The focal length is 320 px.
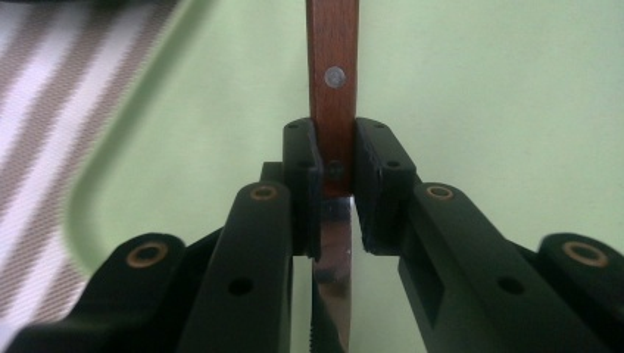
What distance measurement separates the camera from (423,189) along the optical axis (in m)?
0.081

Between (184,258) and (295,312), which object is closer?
(184,258)

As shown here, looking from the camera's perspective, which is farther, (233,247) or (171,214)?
(171,214)

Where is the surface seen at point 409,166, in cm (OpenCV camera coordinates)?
(2.5, -0.3, 8.1)

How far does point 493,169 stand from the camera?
15.3cm

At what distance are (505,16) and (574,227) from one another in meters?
0.108

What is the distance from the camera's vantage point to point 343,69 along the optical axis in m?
0.093

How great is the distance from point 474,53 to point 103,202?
18.5 centimetres

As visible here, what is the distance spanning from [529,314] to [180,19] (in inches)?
6.05

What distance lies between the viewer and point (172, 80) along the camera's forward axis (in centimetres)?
14.2

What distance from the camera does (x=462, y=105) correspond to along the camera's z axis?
0.151 m

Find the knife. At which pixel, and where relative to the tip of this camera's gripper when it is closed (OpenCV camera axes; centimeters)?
[333,88], offset (0.2, -2.1, -1.3)

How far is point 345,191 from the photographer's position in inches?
4.05

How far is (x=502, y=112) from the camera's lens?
0.153m

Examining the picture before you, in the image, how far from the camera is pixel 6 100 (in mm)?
141

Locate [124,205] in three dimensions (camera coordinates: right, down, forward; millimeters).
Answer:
(-85, 13, 144)
